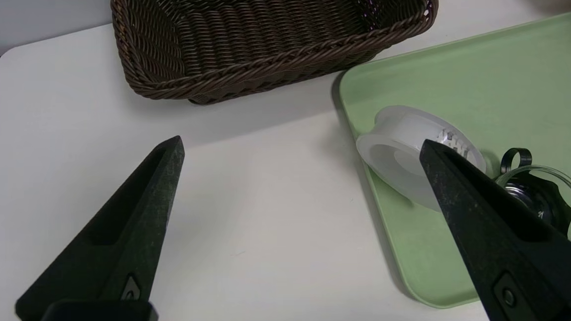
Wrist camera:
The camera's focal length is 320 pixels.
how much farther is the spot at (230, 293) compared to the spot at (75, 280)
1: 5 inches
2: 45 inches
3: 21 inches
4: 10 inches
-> 4
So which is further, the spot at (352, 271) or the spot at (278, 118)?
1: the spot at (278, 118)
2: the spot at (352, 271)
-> 1
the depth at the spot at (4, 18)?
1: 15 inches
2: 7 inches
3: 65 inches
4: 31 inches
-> 1
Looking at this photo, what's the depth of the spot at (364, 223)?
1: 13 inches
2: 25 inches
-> 1
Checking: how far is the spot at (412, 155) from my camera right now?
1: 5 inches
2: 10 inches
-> 2
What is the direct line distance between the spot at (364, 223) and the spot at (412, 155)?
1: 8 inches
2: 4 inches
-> 2
